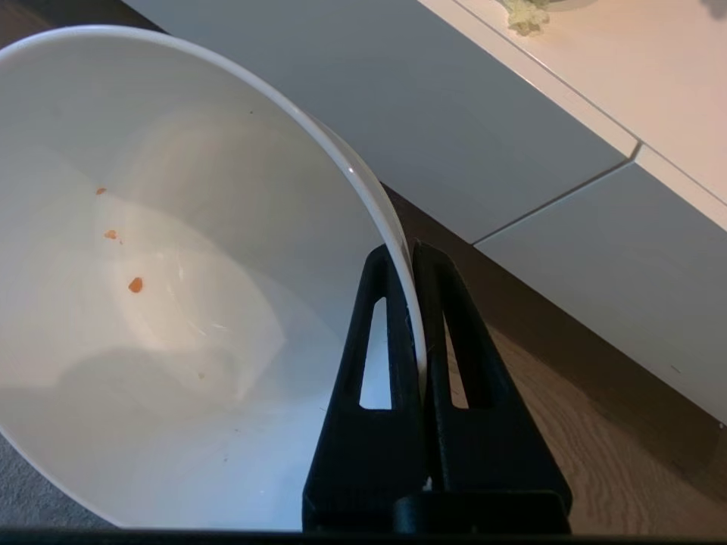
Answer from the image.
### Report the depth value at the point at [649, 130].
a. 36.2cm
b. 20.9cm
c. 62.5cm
a. 36.2cm

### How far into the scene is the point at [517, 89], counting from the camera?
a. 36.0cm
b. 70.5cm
a. 36.0cm

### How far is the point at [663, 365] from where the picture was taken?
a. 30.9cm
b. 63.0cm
b. 63.0cm

